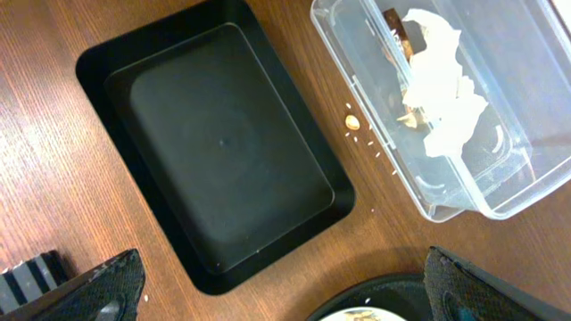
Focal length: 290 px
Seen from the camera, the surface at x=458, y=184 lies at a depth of 11.6 inches.
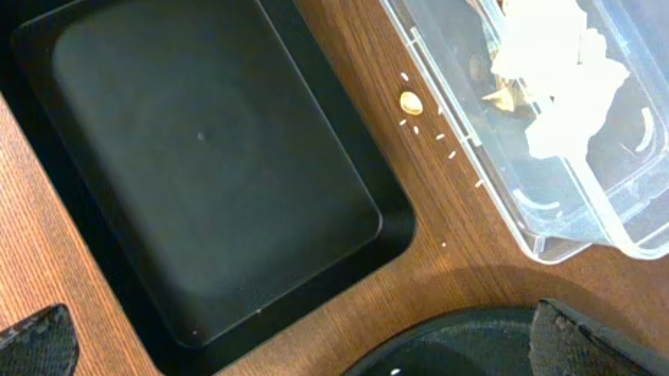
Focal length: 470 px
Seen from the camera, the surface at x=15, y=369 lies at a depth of 2.9 inches.
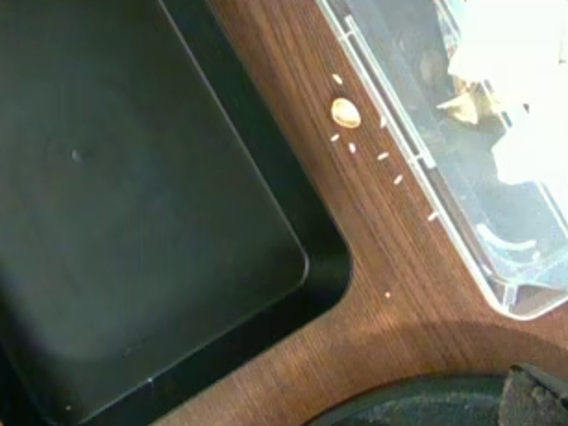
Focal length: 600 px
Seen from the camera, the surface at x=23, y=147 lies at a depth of 12.2 inches.
